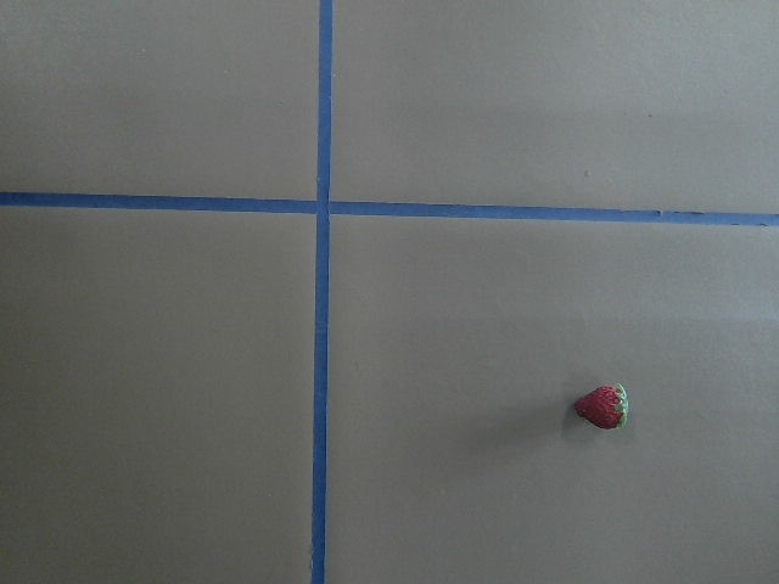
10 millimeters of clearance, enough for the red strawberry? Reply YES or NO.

NO

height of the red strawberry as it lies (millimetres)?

Approx. 31 millimeters

